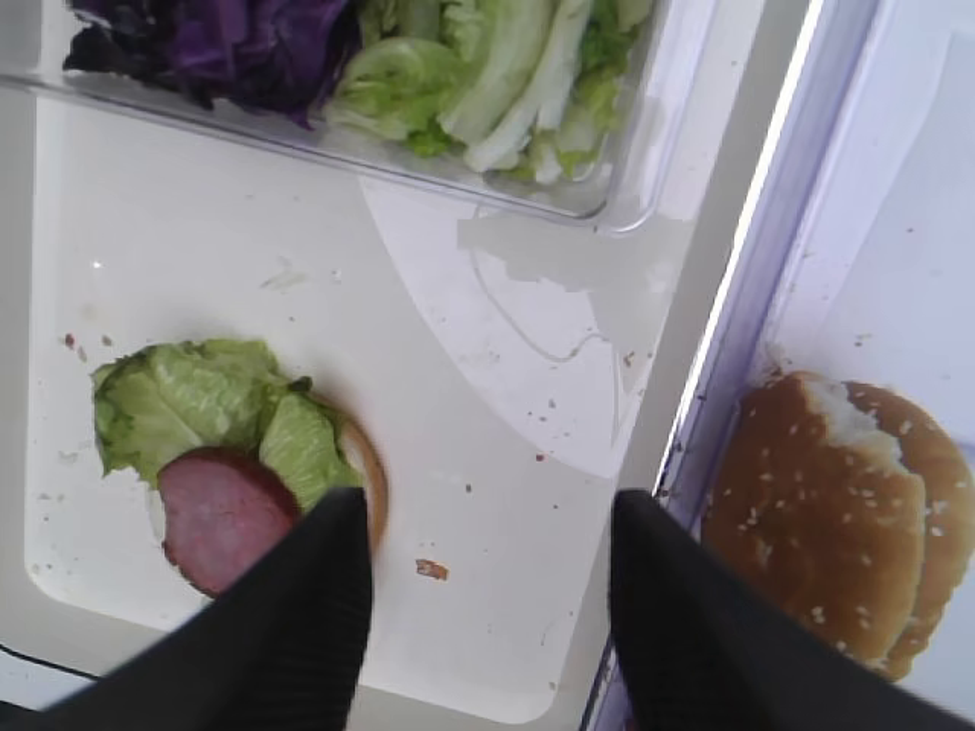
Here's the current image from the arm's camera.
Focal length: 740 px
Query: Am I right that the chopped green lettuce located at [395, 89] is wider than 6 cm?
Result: no
